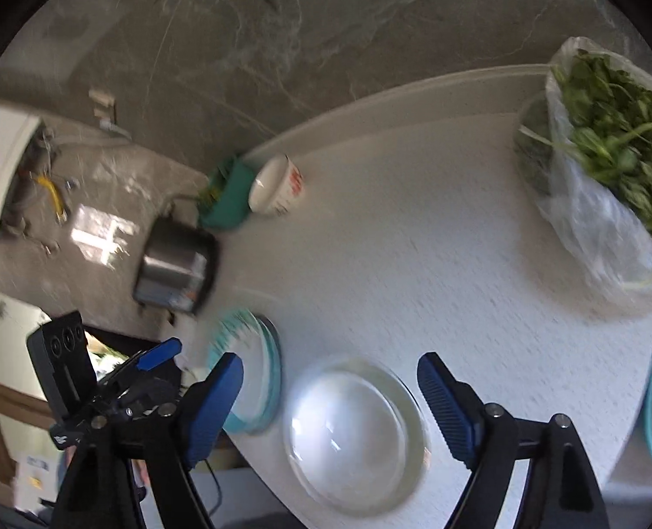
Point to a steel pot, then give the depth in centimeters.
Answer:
[176,266], 57.2 centimeters

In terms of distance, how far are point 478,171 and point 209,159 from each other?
27.42 inches

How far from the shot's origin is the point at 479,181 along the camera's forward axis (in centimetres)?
24.0

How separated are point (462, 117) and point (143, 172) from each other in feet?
2.85

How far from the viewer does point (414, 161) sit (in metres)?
0.31

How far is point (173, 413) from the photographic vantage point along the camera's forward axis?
0.216 ft

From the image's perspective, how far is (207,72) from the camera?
320mm

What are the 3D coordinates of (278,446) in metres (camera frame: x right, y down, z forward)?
(-0.070, 0.261, 0.313)

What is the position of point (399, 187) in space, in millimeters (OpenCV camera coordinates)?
(91, -97, 316)

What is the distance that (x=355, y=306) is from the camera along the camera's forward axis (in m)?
0.30

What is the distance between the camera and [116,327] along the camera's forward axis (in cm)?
66.9

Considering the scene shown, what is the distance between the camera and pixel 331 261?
1.175 feet

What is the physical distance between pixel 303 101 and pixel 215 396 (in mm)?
422

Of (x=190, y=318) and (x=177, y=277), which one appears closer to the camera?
(x=177, y=277)

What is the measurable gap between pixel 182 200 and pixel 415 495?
93.0cm

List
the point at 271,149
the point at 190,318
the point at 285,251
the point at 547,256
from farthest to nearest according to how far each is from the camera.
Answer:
the point at 190,318 > the point at 271,149 > the point at 285,251 > the point at 547,256

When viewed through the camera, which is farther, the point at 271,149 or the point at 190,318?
the point at 190,318

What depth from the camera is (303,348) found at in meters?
0.34
